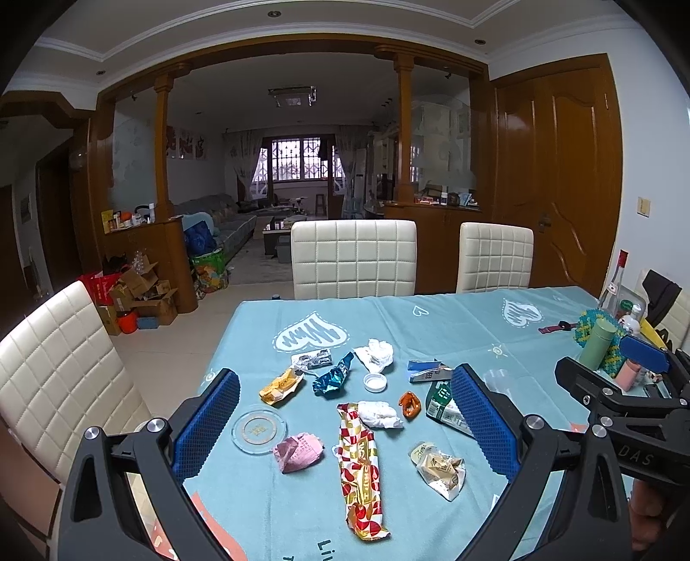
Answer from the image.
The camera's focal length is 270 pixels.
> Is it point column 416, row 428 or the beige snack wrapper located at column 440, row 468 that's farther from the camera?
Point column 416, row 428.
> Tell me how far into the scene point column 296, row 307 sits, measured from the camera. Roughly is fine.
Approximately 698 millimetres.
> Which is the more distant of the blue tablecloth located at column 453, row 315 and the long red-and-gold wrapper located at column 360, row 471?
The blue tablecloth.
